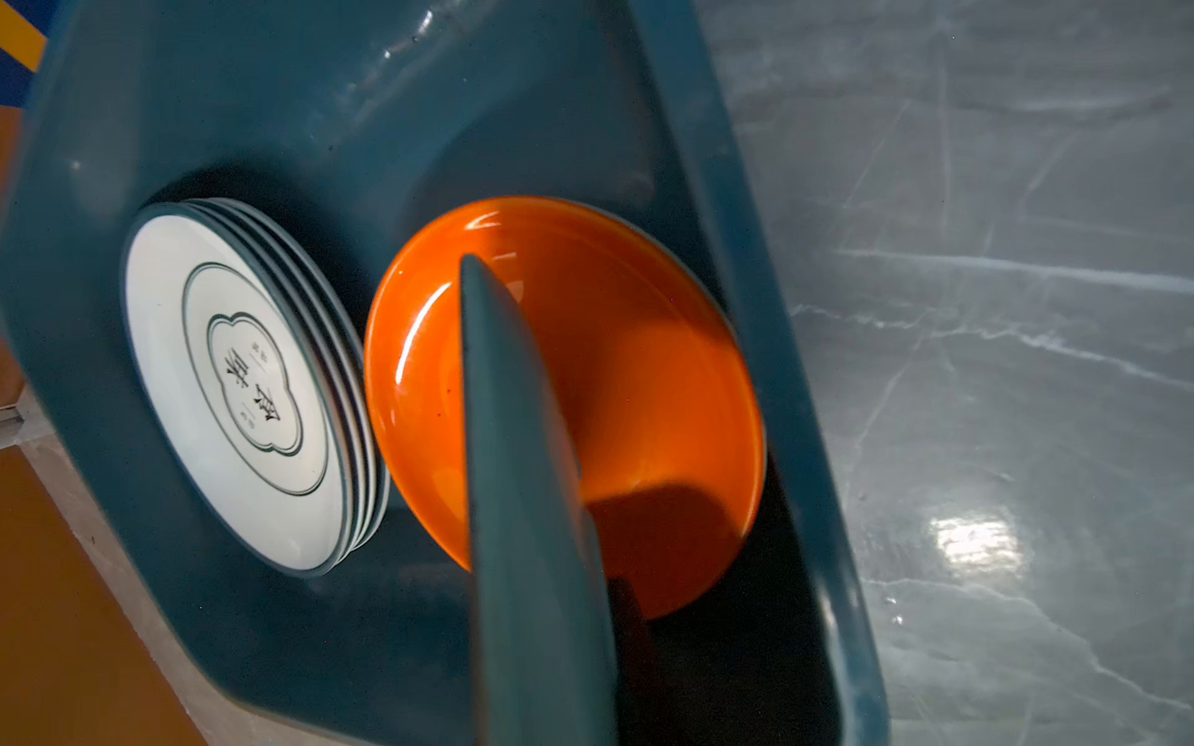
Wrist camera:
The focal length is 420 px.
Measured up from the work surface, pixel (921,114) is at 0 centimetres.
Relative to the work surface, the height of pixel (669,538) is 3 centimetres.
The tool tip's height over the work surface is 8 centimetres.
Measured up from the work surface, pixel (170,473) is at 4 centimetres.
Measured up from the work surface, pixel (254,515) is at 3 centimetres.
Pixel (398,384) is 3 centimetres above the work surface.
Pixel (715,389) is 3 centimetres above the work surface.
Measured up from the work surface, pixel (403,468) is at 3 centimetres.
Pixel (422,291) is 3 centimetres above the work surface.
